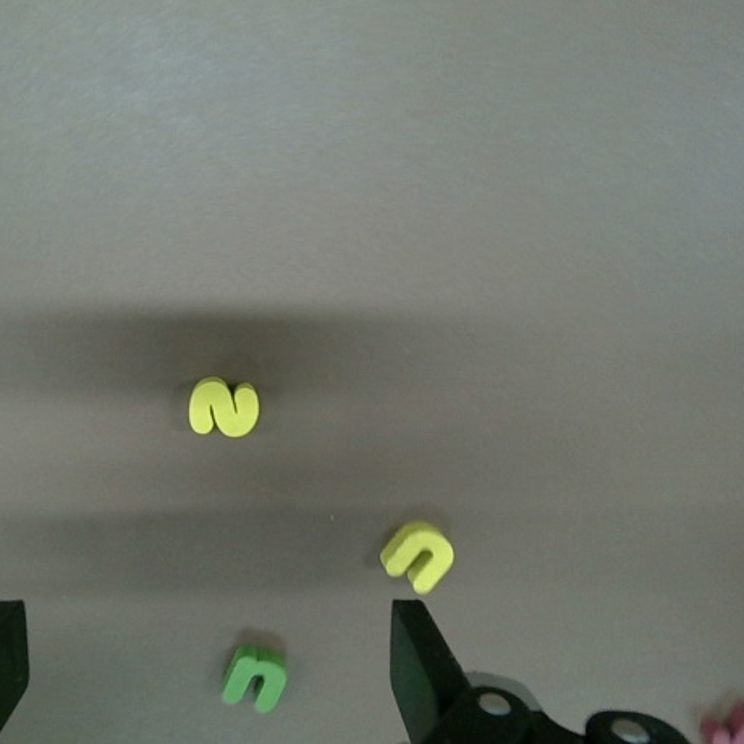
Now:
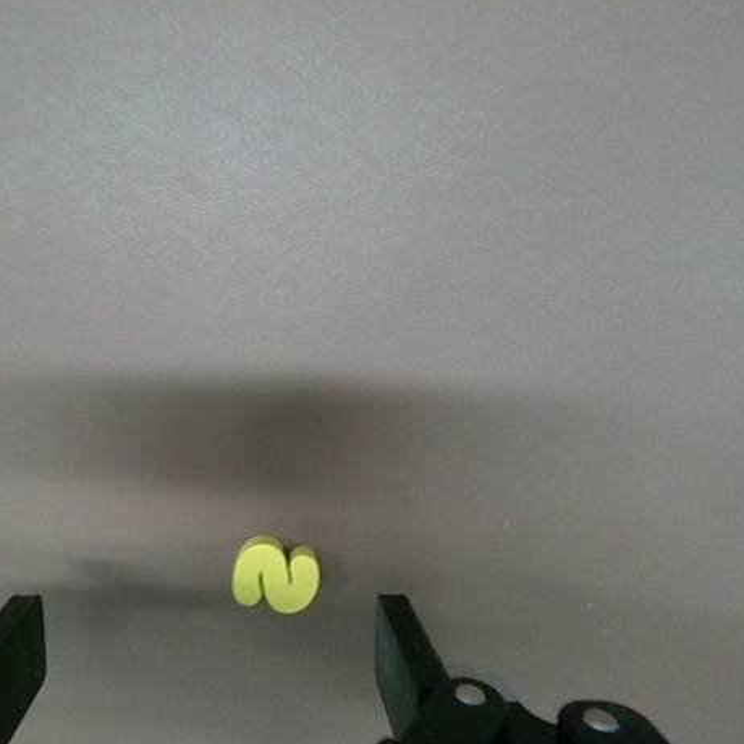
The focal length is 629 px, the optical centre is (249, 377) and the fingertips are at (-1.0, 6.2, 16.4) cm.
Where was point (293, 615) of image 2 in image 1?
[241, 438]
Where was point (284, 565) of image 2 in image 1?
[230, 397]
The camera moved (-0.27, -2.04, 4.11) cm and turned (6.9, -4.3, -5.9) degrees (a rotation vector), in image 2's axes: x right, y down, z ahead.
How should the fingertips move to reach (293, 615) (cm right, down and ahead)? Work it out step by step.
Match in image 1: (241, 438)
Lens distortion: small
With the camera's turn undone = (241, 438) rotated by (-6.9, 4.3, 5.9) degrees = (278, 517)
Shift in y = 517 - 615 = -98 px
Pixels from centre = 517 - 377 = 140 px
Depth = (focal length * move down - pixels from centre * move ahead) / shift = (629 * (-2.04) - 140 * 4.11) / (-98) = (-1283.16 - 575.4) / (-98) = -1858.56 / (-98) = 19.0 cm
Right of the camera = (x - centre x) * depth / focal length = (293 - 249) * 19.0 / 629 = 1.3 cm
Down from the camera = (y - centre y) * depth / focal length = (615 - 377) * 19.0 / 629 = 7.2 cm
Offset = (right, down, depth) - fingertips = (1.3, 7.2, 19.0) - (-1.0, 6.2, 16.4) = (2.3, 1.0, 2.6) cm
Between the fingers? no
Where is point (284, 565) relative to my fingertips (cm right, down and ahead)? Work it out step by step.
Match in image 1: (230, 397)
Lens distortion: small
With the camera's turn undone = (230, 397) rotated by (-6.9, 4.3, 5.9) degrees = (271, 474)
Shift in y = 474 - 565 = -91 px
Pixels from centre = 474 - 377 = 97 px
Depth = (focal length * move down - pixels from centre * move ahead) / shift = (629 * (-2.04) - 97 * 4.11) / (-91) = (-1283.16 - 398.67) / (-91) = -1681.83 / (-91) = 18.5 cm
Right of the camera = (x - centre x) * depth / focal length = (284 - 249) * 18.5 / 629 = 1.0 cm
Down from the camera = (y - centre y) * depth / focal length = (565 - 377) * 18.5 / 629 = 5.5 cm
Offset = (right, down, depth) - fingertips = (1.0, 5.5, 18.5) - (-1.0, 6.2, 16.4) = (2.0, -0.7, 2.1) cm
Between the fingers? no
